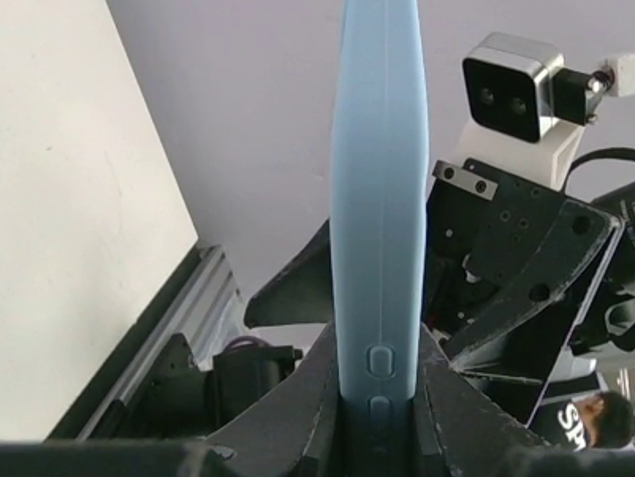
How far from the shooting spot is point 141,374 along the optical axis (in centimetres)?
60.5

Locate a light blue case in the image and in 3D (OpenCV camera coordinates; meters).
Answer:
[379,268], at (0.009, 0.004, 0.085)

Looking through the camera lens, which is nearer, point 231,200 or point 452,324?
point 452,324

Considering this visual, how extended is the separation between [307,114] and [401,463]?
0.716 m

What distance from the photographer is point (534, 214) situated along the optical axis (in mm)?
272

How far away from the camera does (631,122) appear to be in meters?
0.728

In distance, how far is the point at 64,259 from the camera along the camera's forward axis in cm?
54.1

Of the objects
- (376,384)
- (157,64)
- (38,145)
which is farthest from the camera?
(157,64)

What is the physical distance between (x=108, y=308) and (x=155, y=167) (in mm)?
215

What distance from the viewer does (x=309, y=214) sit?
0.847m

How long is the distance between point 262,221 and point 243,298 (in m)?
0.129

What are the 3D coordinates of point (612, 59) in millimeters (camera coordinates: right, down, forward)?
(135, -82, 274)

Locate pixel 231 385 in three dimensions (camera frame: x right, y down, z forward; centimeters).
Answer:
(-7.6, 13.2, 56.4)

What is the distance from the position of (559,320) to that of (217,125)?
629 mm

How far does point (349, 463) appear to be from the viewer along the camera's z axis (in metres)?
0.105

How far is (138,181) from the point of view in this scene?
0.698 m

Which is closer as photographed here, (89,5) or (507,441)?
(507,441)

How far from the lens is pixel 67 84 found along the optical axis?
1.981 ft
